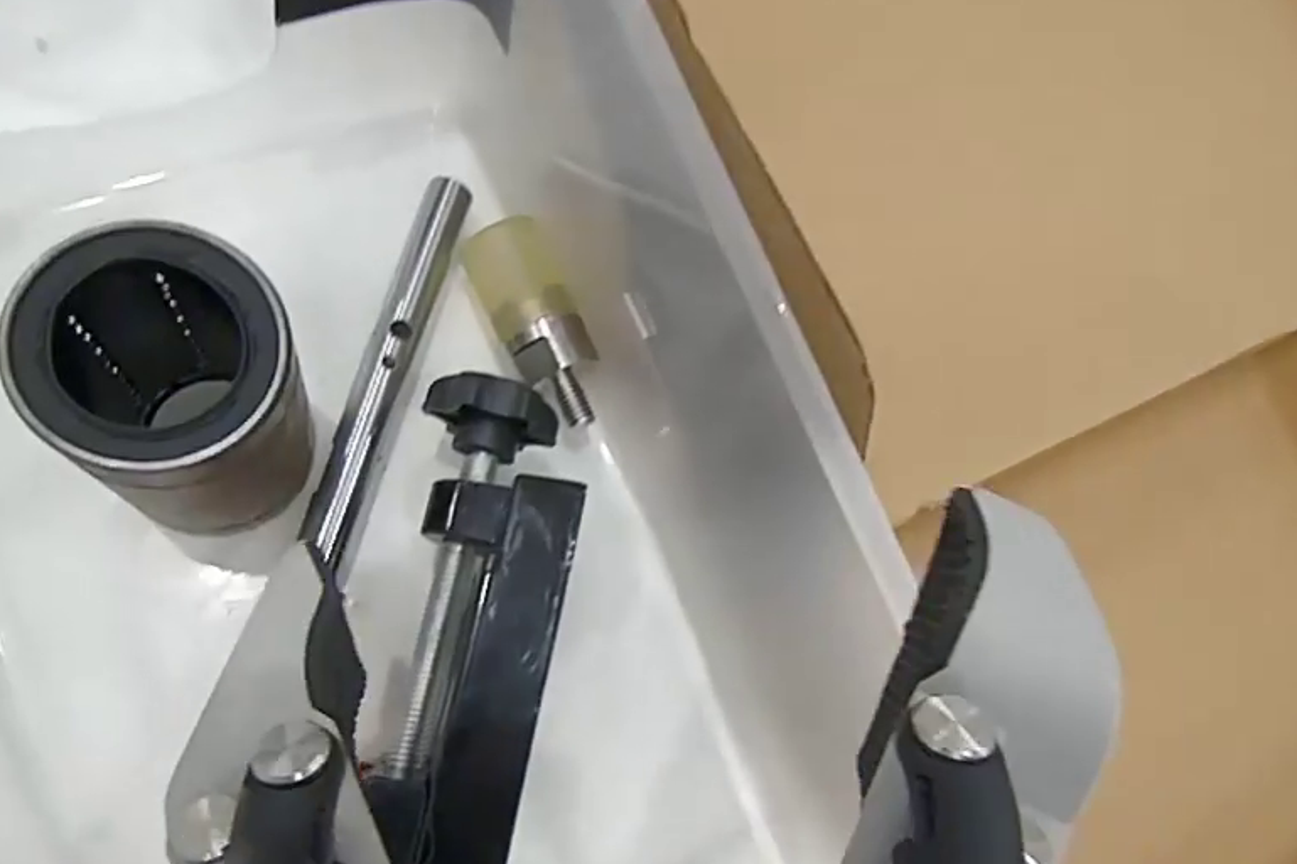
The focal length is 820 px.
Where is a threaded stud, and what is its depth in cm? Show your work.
Location: (532, 309)
Edge pixels: (491, 224), (590, 422)
Apparent span = √((590 − 491)² + (422 − 224)²) = 221 px
True span ≈ 6.3 cm
Depth = focal length × true span / apparent span = 820 × 6.3 / 221 = 23.4 cm
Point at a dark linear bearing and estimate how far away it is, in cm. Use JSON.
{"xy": [147, 397], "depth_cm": 20.6}
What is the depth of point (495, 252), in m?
0.230
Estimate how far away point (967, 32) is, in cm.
24.5
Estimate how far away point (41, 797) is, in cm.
19.6
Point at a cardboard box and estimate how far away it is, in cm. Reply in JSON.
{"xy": [1048, 95], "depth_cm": 24.8}
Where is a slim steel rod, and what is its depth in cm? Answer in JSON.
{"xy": [388, 361], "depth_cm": 22.4}
